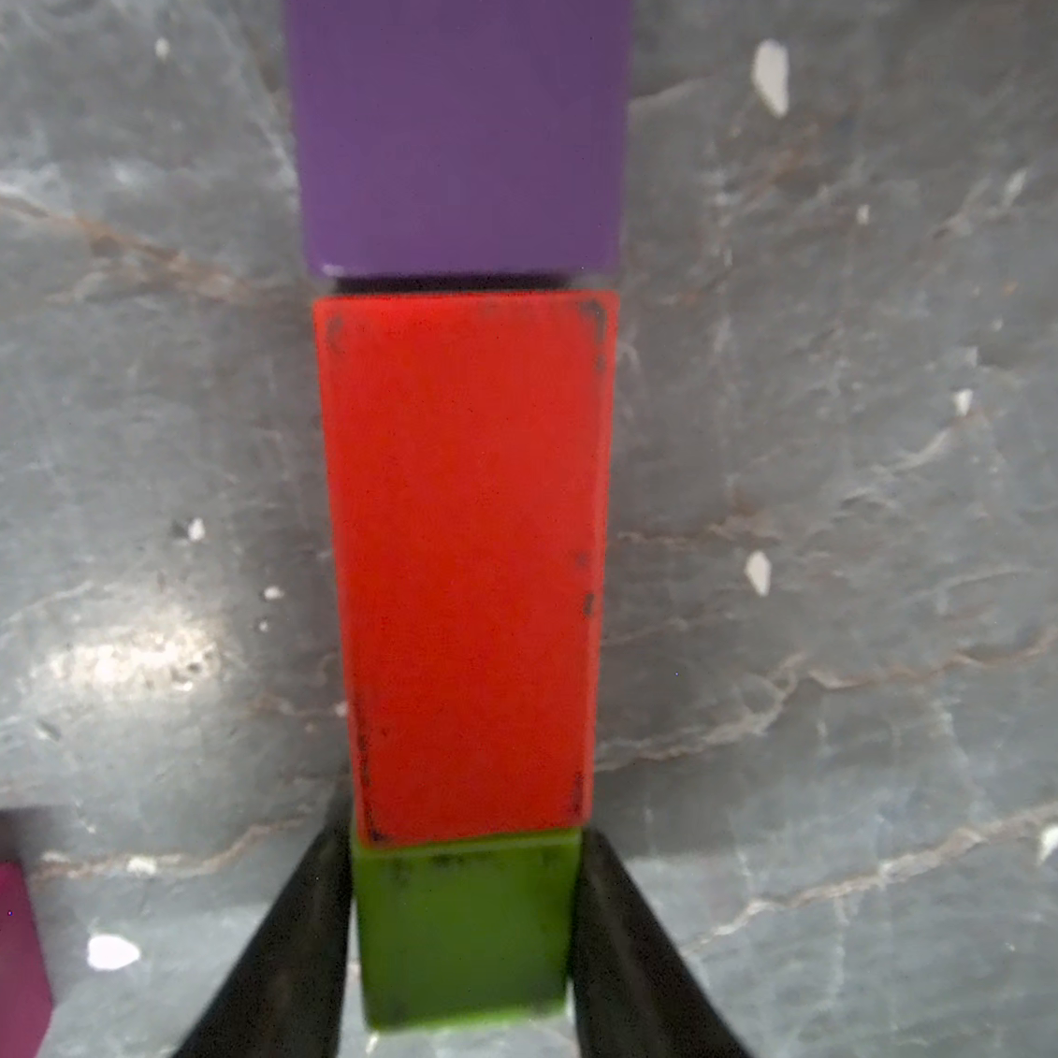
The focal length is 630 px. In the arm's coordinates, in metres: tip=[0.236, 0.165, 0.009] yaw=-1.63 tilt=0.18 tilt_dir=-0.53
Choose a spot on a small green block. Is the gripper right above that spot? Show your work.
Small green block: pixel (462, 926)
Where the gripper would land: (471, 856)
Offset right in the image ≈ -0.002 m
Offset up in the image ≈ 0.004 m
Image right, in the arm's axes = (cos(yaw), sin(yaw)) = (cos(-1.63), sin(-1.63)) = (-0.059, -0.998)
Image up, in the arm's axes = (-sin(yaw), cos(yaw)) = (0.998, -0.059)
Move = offset right * image right + offset up * image up = -0.002 * (-0.059, -0.998) + 0.004 * (0.998, -0.059) = (0.004, 0.002) m
Goal = tip + move = (0.236, 0.165) + (0.004, 0.002) = (0.240, 0.167) m
Distance to move = sqrt(0.004^2 + 0.002^2) = 0.004 m
Lined up (within 0.02 m)? 0.004 < 0.02, so yes
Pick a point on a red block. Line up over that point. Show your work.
Red block: pixel (468, 567)
Where the gripper would land: (471, 856)
Offset right in the image ≈ -0.002 m
Offset up in the image ≈ 0.051 m
Image right, in the arm's axes = (cos(yaw), sin(yaw)) = (cos(-1.63), sin(-1.63)) = (-0.059, -0.998)
Image up, in the arm's axes = (-sin(yaw), cos(yaw)) = (0.998, -0.059)
Move = offset right * image right + offset up * image up = -0.002 * (-0.059, -0.998) + 0.051 * (0.998, -0.059) = (0.051, -0.001) m
Goal = tip + move = (0.236, 0.165) + (0.051, -0.001) = (0.287, 0.164) m
Distance to move = sqrt(0.051^2 + (-0.001)^2) = 0.051 m
Lined up to begin with (within 0.02 m)? 0.051 >= 0.02, so no
